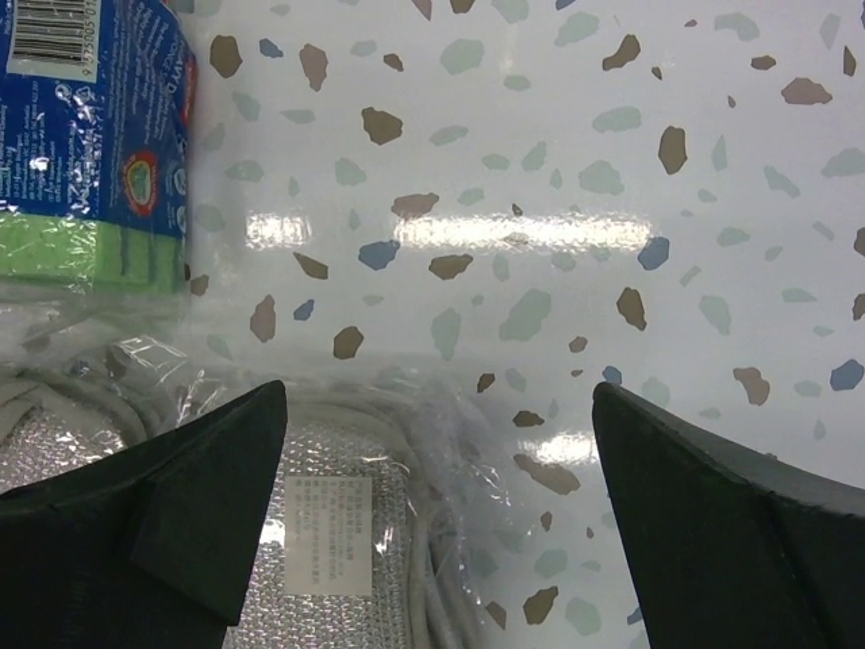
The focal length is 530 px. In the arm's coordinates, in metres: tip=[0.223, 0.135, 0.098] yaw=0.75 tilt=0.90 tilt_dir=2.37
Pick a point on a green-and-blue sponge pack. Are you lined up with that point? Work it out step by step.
Green-and-blue sponge pack: at (97, 73)
Spot straight below the gripper: (452, 378)
Offset right in the image ≈ -0.116 m
Offset up in the image ≈ 0.105 m
Image right, in the arm's axes = (cos(yaw), sin(yaw)) = (cos(0.75), sin(0.75)) = (0.732, 0.682)
Image up, in the arm's axes = (-sin(yaw), cos(yaw)) = (-0.682, 0.732)
Move = offset right × image right + offset up × image up = -0.116 × (0.732, 0.682) + 0.105 × (-0.682, 0.732) = (-0.157, -0.002) m
Goal = tip + move = (0.223, 0.135) + (-0.157, -0.002) = (0.066, 0.133) m
Distance to move = √((-0.157)² + (-0.002)²) = 0.157 m
Lined up (within 0.02 m)? 0.157 ≥ 0.02, so no
